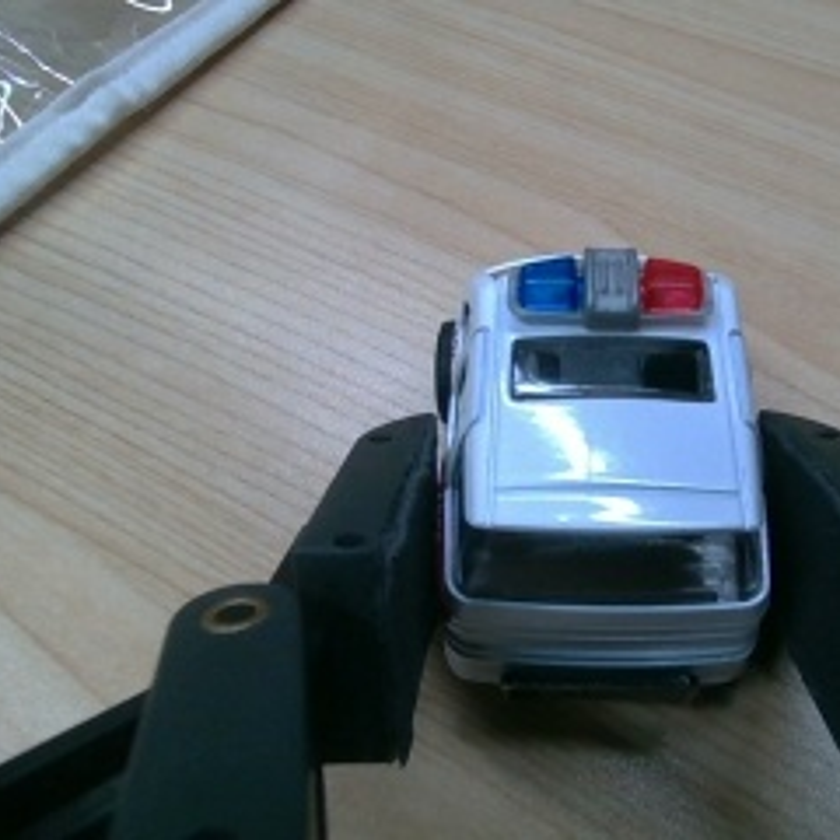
I'd like the real length of the small white toy police car @ 603,533, please. Spell it out.
Fifty-one millimetres
Check whether the width of the small white toy police car @ 603,533 is under 70 millimetres. Yes or no?
Yes
What's the depth of the small white toy police car @ 603,533 in this frame? Spell it out.
Seventy-five millimetres
